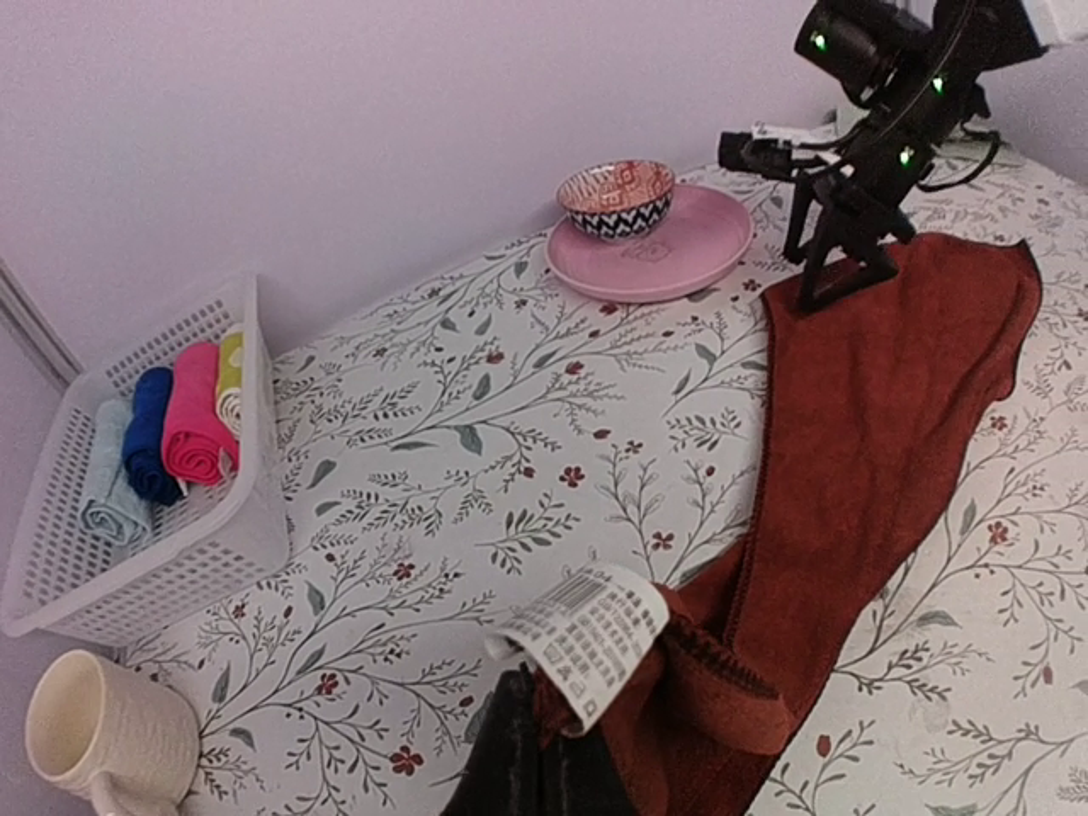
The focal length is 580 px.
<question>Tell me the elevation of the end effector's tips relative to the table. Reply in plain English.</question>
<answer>The tips are 20.2 centimetres up.</answer>
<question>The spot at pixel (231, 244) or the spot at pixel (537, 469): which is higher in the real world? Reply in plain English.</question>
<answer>It's the spot at pixel (231, 244).</answer>
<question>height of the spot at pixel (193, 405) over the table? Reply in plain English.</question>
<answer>Its height is 7.1 centimetres.</answer>
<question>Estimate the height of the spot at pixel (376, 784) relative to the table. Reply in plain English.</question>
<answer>It's 0.0 centimetres up.</answer>
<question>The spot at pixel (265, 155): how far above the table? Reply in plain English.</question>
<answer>Its height is 19.8 centimetres.</answer>
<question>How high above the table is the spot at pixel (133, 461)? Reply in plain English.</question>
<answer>Its height is 6.6 centimetres.</answer>
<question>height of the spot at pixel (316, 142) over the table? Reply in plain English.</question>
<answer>It's 18.6 centimetres up.</answer>
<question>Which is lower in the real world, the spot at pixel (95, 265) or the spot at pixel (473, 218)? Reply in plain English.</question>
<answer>The spot at pixel (473, 218) is lower.</answer>
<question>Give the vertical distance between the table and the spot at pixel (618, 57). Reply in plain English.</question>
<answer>It's 15.4 centimetres up.</answer>
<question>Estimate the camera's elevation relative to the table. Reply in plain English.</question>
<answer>It's 30.2 centimetres up.</answer>
